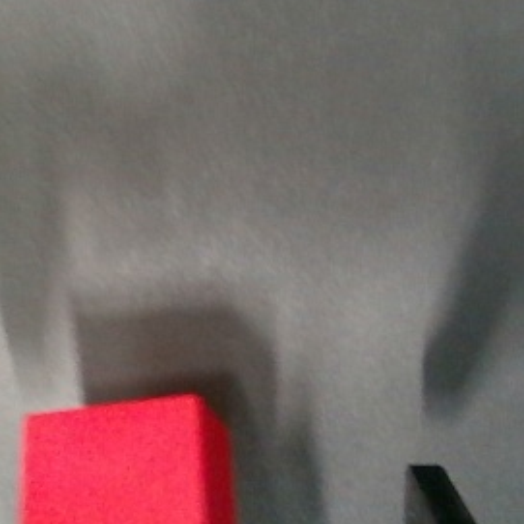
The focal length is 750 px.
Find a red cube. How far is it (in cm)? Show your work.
Location: (126, 501)
Edges: (17, 511), (233, 496)
Apparent size = √((233 - 17)² + (511 - 496)²) = 217 px
True size ≈ 4.3 cm
Distance = focal length · true size / apparent size = 750 · 4.3 / 217 = 14.9 cm
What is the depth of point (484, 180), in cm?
13.9
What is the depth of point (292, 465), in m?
0.169
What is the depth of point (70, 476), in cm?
14.3
